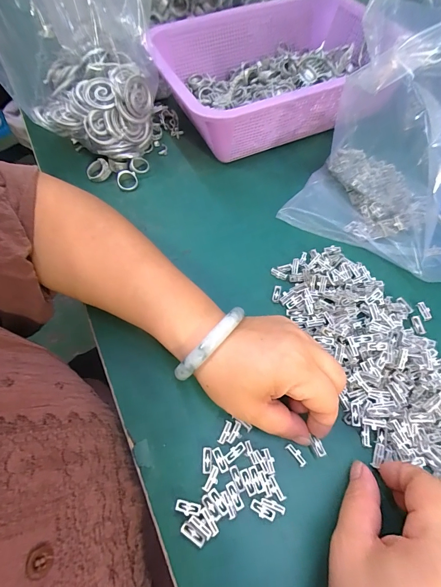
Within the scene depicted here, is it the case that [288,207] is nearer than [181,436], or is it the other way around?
[181,436]

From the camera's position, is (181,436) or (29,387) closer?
(29,387)

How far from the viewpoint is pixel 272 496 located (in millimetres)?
206

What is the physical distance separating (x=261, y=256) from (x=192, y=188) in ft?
0.403

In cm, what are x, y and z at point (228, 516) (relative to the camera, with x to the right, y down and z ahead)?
(0.5, 14.7, 20.2)

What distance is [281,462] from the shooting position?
0.714ft

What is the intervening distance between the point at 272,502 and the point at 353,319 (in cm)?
15.0

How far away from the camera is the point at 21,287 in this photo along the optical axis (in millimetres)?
227

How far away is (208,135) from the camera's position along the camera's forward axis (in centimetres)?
33.6

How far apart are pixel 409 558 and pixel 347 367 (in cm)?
12.0

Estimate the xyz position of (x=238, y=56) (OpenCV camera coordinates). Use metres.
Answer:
(0.026, -0.341, 0.440)

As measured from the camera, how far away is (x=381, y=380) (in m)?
0.239

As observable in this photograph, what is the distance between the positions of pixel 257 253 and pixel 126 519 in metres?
0.242

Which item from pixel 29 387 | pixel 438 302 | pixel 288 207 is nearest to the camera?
pixel 29 387

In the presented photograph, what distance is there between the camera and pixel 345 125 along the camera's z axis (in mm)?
352

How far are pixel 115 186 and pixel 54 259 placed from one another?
0.163m

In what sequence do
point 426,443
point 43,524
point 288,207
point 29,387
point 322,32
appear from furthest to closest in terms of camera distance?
point 322,32, point 288,207, point 426,443, point 29,387, point 43,524

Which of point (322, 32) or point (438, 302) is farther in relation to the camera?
point (322, 32)

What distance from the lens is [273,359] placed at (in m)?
0.186

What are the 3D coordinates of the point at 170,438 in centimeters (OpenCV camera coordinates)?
(-3.8, 10.8, 22.9)

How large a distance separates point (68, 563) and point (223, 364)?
0.132m

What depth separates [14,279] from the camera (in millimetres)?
220

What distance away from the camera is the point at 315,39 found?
0.469 m
